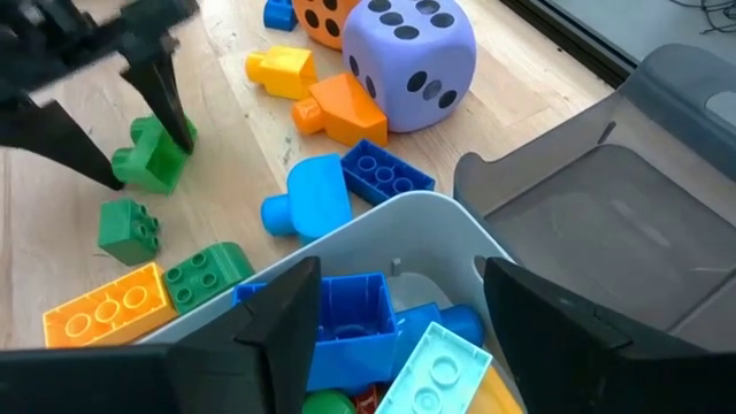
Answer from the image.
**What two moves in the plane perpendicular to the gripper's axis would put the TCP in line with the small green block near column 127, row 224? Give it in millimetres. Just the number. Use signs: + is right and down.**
-164, 35

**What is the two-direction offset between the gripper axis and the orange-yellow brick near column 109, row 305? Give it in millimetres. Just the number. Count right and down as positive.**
-162, 72

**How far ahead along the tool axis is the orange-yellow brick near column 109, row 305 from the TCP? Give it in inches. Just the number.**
3.3

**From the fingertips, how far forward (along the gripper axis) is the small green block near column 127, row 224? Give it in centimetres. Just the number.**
11.8

